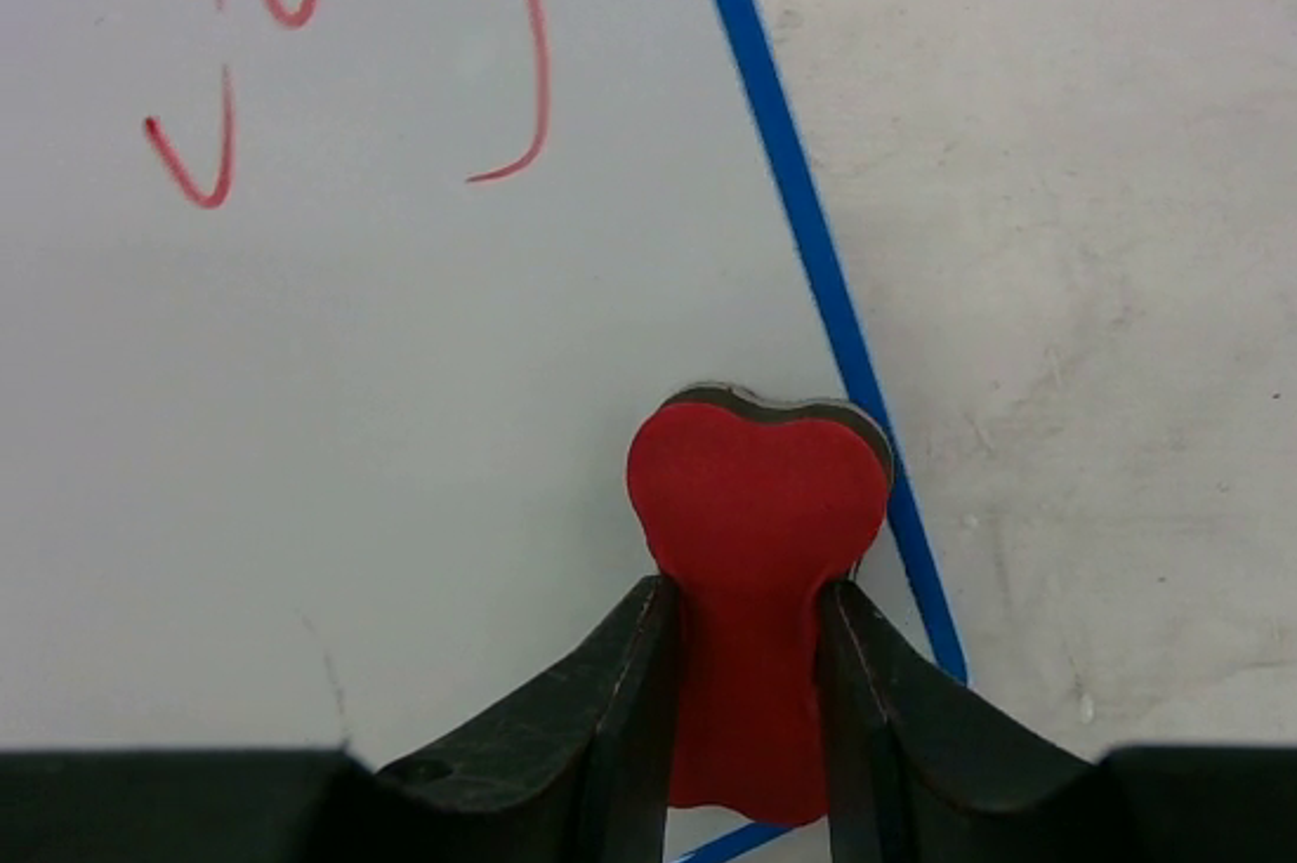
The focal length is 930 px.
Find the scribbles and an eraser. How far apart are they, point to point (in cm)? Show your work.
Scribbles: pixel (295, 22), depth ~ 11.9 cm
Eraser: pixel (755, 486), depth ~ 13.4 cm
Gap in the image plane ~ 8.5 cm
Depth gap = 13.4 - 11.9 = 1.5 cm
Distance = sqrt(gap in the image plane**2 + depth gap**2) = sqrt(8.5**2 + 1.5**2) = 8.6 cm
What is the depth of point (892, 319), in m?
0.24
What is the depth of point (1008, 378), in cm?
23.1
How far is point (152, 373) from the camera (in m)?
0.13
